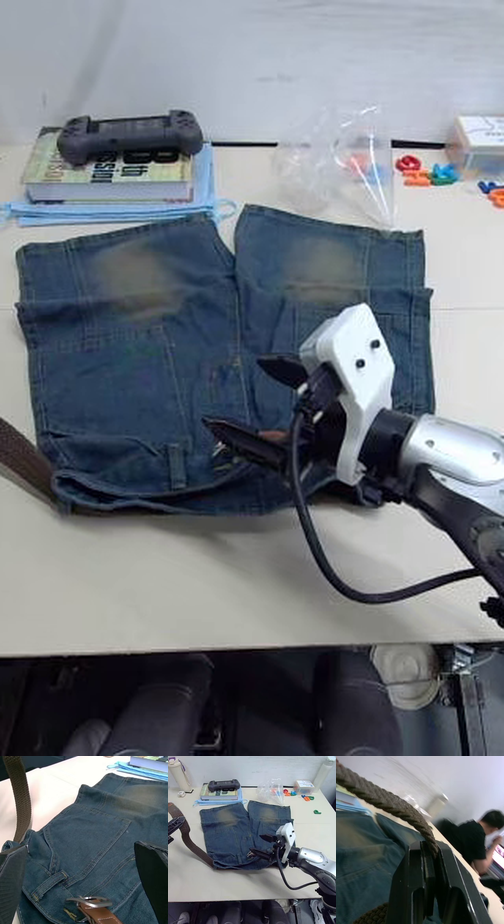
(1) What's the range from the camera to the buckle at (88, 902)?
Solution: 18.0 centimetres.
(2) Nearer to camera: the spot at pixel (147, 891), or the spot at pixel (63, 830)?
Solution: The spot at pixel (147, 891).
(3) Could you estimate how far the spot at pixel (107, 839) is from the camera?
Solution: 29.0 centimetres.
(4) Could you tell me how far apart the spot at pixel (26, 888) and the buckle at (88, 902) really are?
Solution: 9.3 centimetres.
